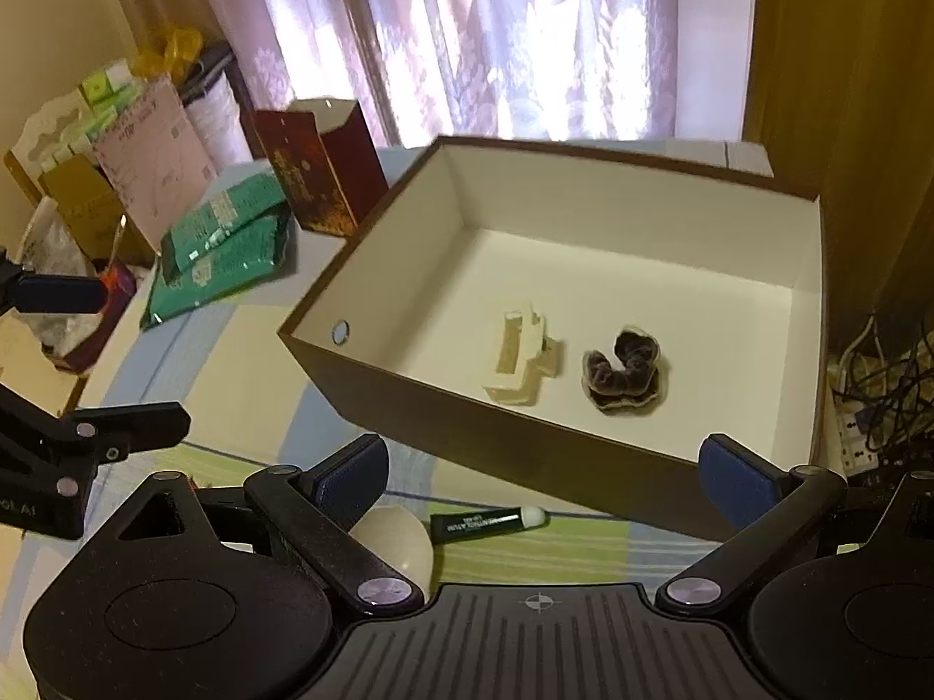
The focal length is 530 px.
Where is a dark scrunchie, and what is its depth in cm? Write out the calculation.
Position in the image: (623, 372)
Edge pixels: (583, 370), (659, 370)
Size in pixels = 659 - 583 = 76 px
Actual size: about 5.7 cm
Distance from the camera = focal length * actual size / size in pixels = 530 * 5.7 / 76 = 39.8 cm
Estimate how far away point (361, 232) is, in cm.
39.8
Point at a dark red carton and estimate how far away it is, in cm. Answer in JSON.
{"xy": [322, 170], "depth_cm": 48.6}
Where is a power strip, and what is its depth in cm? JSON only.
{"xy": [856, 443], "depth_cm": 61.0}
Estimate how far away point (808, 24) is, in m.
0.47
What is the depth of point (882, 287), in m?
0.75
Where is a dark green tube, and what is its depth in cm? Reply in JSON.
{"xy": [483, 523], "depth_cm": 34.6}
